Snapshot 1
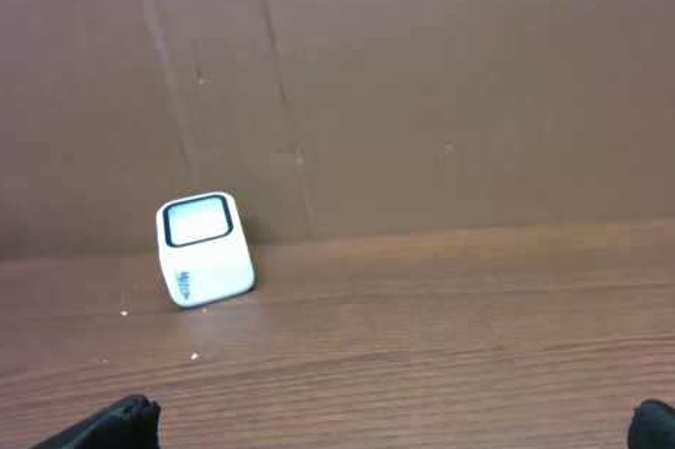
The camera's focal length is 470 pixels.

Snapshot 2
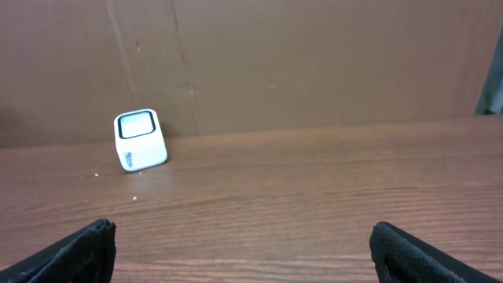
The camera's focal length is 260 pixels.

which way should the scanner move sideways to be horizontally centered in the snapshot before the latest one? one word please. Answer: right
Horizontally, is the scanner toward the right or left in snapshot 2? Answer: left
